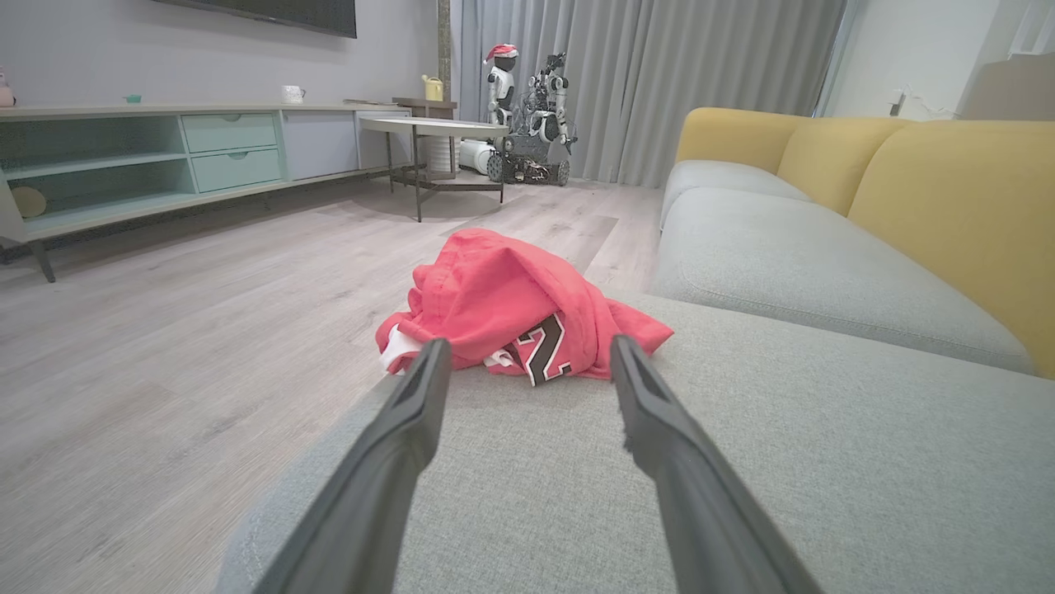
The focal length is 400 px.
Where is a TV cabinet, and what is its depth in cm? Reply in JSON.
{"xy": [165, 157], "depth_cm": 143.3}
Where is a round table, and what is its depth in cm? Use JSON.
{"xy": [436, 132], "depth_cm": 190.8}
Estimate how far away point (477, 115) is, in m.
3.955
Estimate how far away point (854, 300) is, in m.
0.631
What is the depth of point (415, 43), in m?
3.097
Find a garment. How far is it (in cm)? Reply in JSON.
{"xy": [510, 304], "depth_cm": 33.3}
